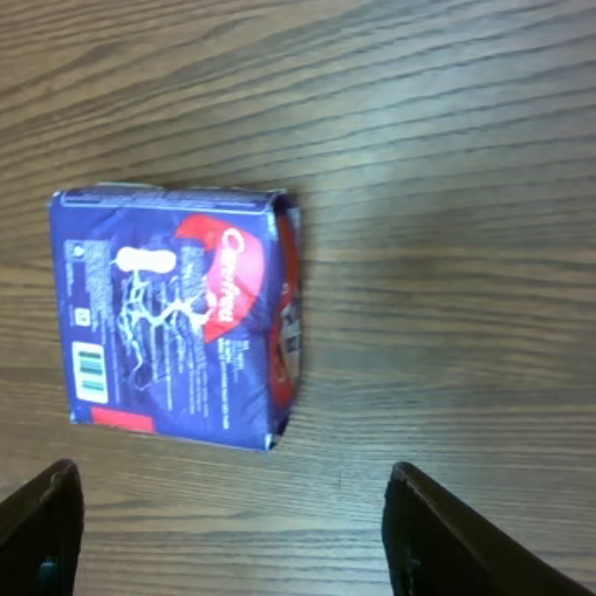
If a hand at the photo's centre retreats from the barcode, does it go right or left? Answer: right
Suppose the arm on whichever side of the frame is closer handles the barcode. Is that the right-side arm? Answer: no
